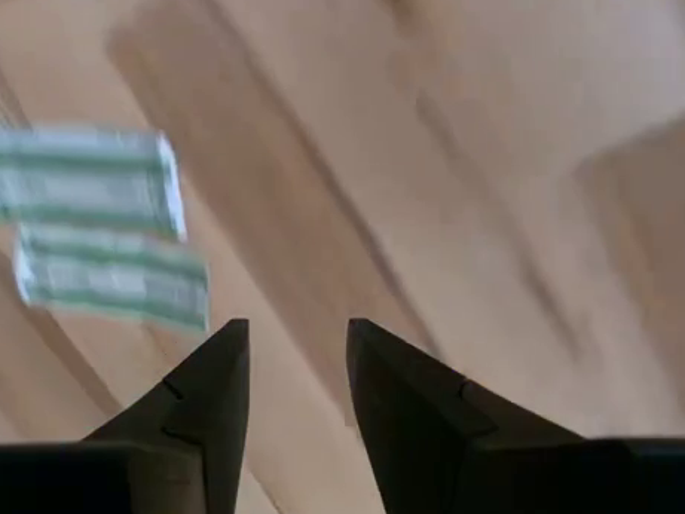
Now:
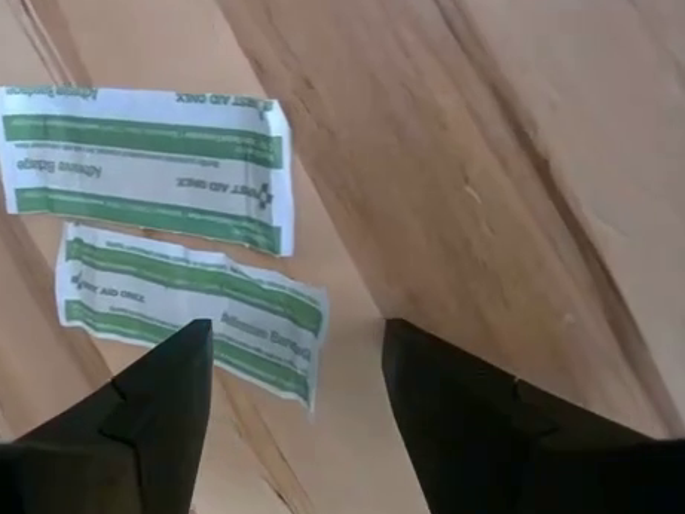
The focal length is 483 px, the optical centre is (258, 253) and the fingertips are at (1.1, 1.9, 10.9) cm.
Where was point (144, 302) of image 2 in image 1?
[86, 280]
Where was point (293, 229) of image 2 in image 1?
[185, 224]
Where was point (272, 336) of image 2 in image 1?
[178, 292]
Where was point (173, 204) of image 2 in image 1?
[101, 208]
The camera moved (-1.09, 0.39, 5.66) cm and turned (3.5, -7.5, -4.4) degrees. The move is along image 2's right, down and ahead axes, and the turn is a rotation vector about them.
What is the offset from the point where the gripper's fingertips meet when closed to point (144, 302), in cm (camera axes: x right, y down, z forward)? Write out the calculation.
Same point in image 1: (86, 280)
Lens distortion: small
Without the rotation = (86, 280) rotated by (-3.5, 7.5, 4.4) degrees = (151, 298)
Shift in x = 151 − 144 = 7 px, too small to triangulate
Depth by eye ≈ 13.6 cm
Right of the camera = (x − centre x) × depth ÷ focal length = (144 − 258) × 13.6 ÷ 483 = -3.2 cm
Down from the camera = (y − centre y) × depth ÷ focal length = (302 − 253) × 13.6 ÷ 483 = 1.4 cm
Offset = (right, down, depth) − fingertips = (-3.2, 1.4, 13.6) − (1.1, 1.9, 10.9) = (-4.3, -0.5, 2.7) cm
Would the fingertips close on that exact spot? no
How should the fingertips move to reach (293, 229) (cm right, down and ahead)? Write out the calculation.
Same point in image 1: (185, 224)
Lens distortion: small
Without the rotation = (185, 224) rotated by (-3.5, 7.5, 4.4) degrees = (250, 251)
Shift in x = 250 − 293 = -43 px
Pixels from centre = 250 − 258 = -8 px
Depth = (focal length × move right − pixels from centre × move ahead) ÷ shift = (483 × (-1.09) − (-8) × 5.66) ÷ (-43) = (-526.47 − (-45.28)) ÷ (-43) = -481.19 ÷ (-43) = 11.2 cm
Right of the camera = (x − centre x) × depth ÷ focal length = (293 − 258) × 11.2 ÷ 483 = 0.8 cm
Down from the camera = (y − centre y) × depth ÷ focal length = (229 − 253) × 11.2 ÷ 483 = -0.6 cm
Offset = (right, down, depth) − fingertips = (0.8, -0.6, 11.2) − (1.1, 1.9, 10.9) = (-0.3, -2.5, 0.3) cm
Would the fingertips close on that exact spot? no
